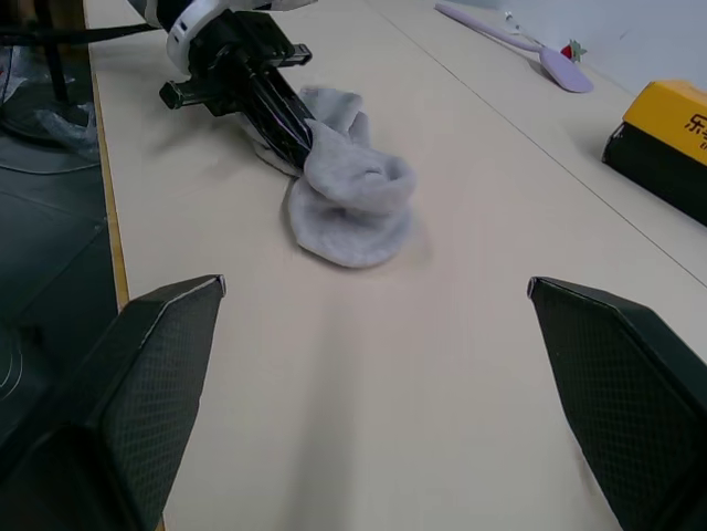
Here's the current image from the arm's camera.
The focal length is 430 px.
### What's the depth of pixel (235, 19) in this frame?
About 0.270 m

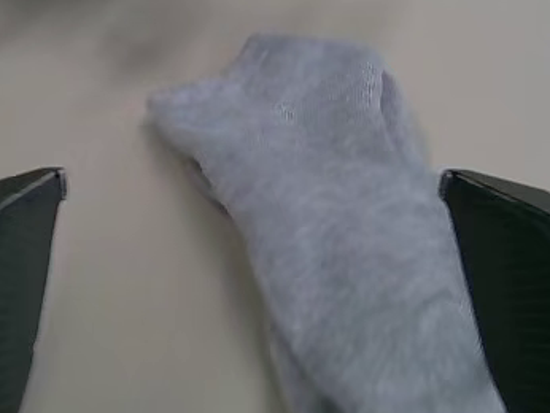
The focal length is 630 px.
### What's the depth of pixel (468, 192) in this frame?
About 0.098 m

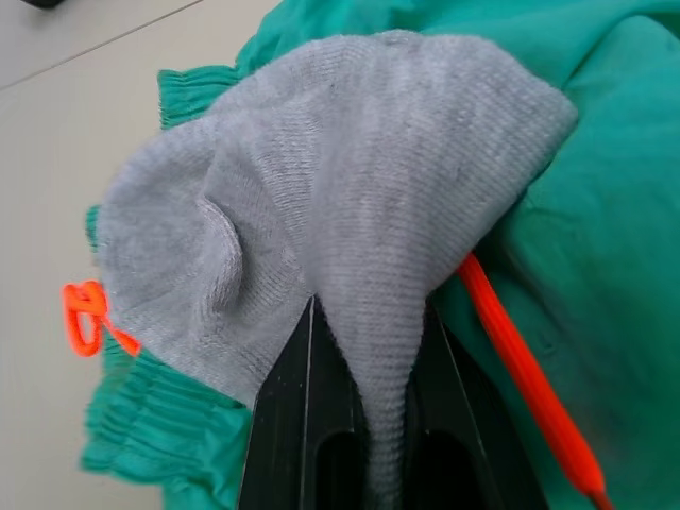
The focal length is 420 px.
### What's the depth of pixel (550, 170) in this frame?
About 0.067 m

